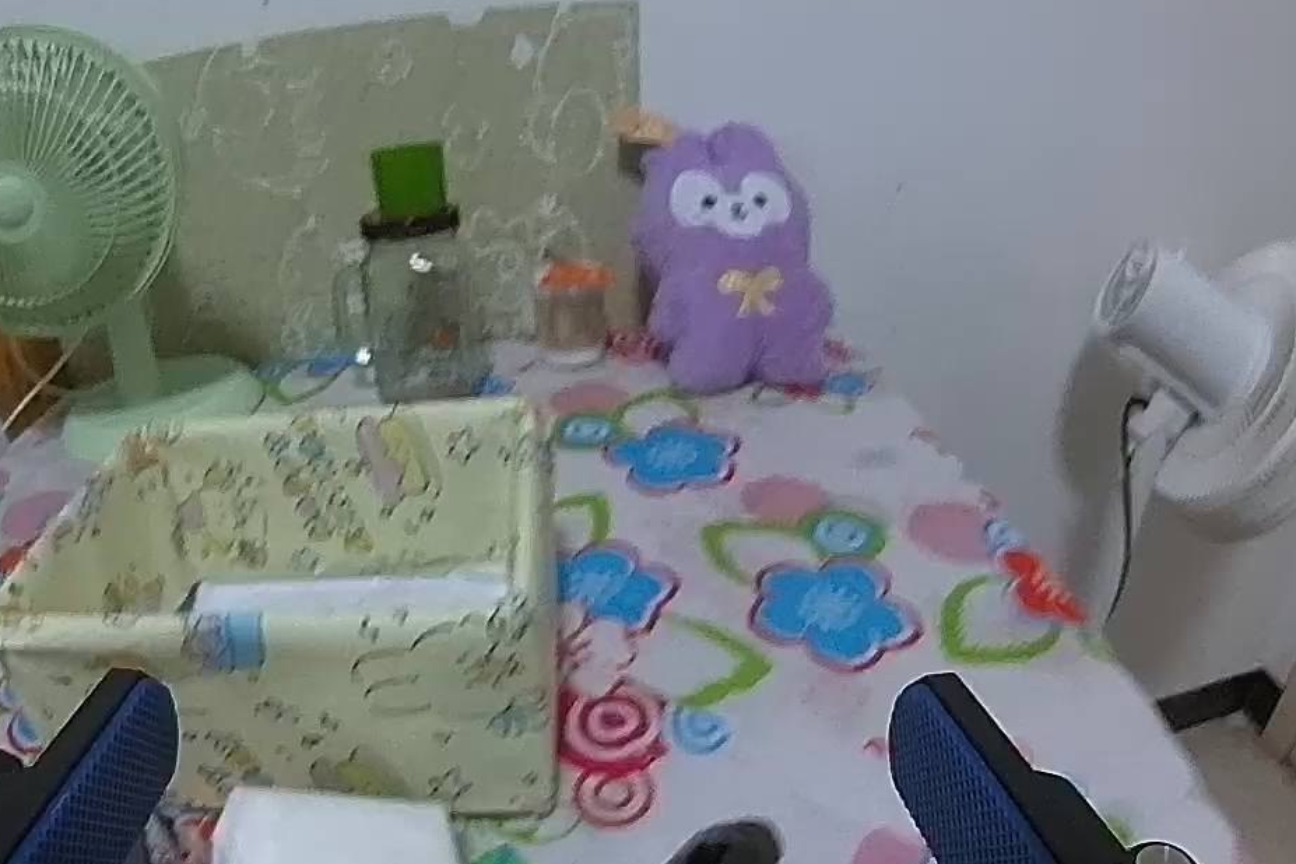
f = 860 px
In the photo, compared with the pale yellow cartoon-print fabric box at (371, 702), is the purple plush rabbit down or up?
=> up
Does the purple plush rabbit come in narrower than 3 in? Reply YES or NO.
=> NO.
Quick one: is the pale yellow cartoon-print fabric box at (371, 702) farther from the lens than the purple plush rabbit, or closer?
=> closer
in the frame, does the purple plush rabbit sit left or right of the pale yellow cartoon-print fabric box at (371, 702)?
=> right
